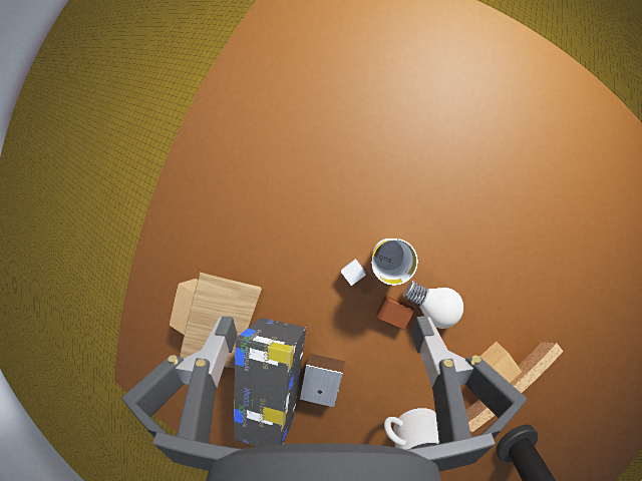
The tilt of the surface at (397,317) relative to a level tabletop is 0°.
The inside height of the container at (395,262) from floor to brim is 3.3 in.
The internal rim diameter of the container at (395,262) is 1.9 in.
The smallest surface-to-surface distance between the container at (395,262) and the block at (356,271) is 0.7 in.
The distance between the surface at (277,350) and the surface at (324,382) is 4.0 in.
